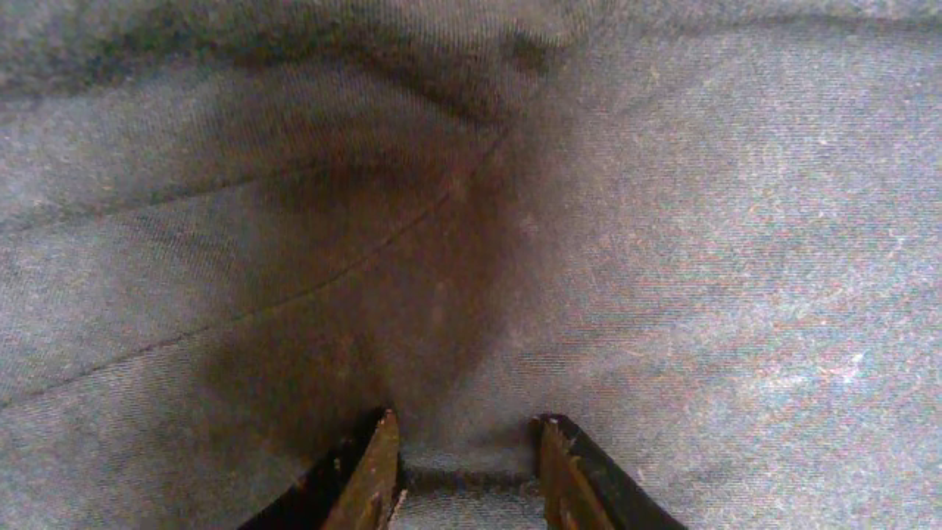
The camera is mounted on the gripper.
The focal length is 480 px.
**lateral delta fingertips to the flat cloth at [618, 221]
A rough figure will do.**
right 0.03 meters

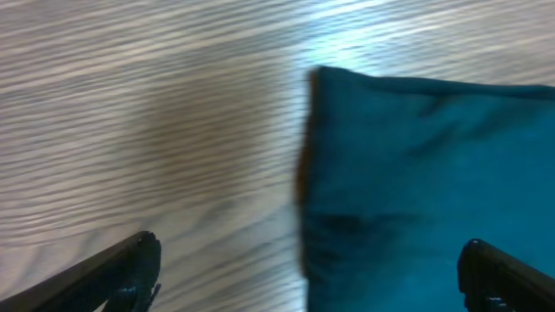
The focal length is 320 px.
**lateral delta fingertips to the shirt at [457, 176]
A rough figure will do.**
right 0.09 meters

